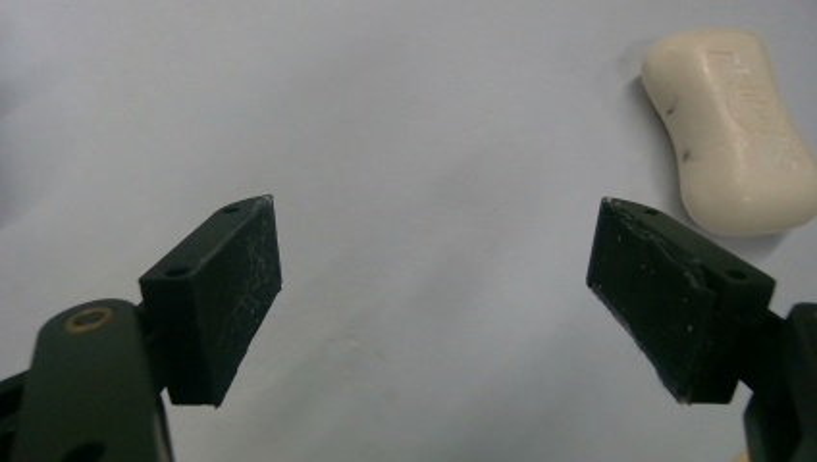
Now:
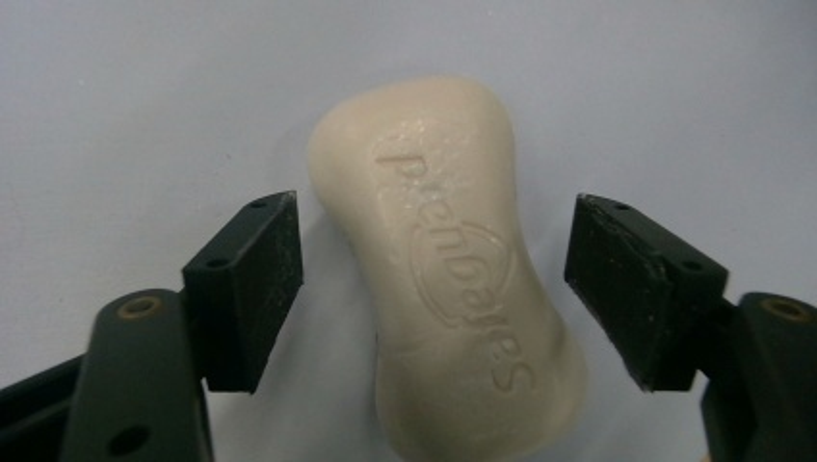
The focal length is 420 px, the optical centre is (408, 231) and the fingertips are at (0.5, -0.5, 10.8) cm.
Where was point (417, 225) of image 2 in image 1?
[731, 84]
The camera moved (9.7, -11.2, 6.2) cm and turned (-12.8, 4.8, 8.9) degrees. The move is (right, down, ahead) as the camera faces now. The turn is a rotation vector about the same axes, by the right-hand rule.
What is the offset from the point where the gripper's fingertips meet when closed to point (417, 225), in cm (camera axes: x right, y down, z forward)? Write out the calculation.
In image 1: (731, 84)
Lens distortion: small
Without the rotation = (731, 84) rotated by (12.8, -4.8, -8.9) degrees = (678, -70)
Parallax in y = -70 - 225 = -295 px
Pixels from centre = -70 - 231 = -301 px
Depth = (focal length × move down - pixels from centre × move ahead) / parallax = (420 × (-11.2) - (-301) × 6.2) / (-295) = (-4704 - (-1866.2)) / (-295) = -2837.8 / (-295) = 9.6 cm
Right of the camera = (x - centre x) × depth / focal length = (417 - 408) × 9.6 / 420 = 0.2 cm
Down from the camera = (y - centre y) × depth / focal length = (225 - 231) × 9.6 / 420 = -0.1 cm
Offset = (right, down, depth) - fingertips = (0.2, -0.1, 9.6) - (0.5, -0.5, 10.8) = (-0.3, 0.4, -1.2) cm
If I closed now, would that point be between the fingertips? yes
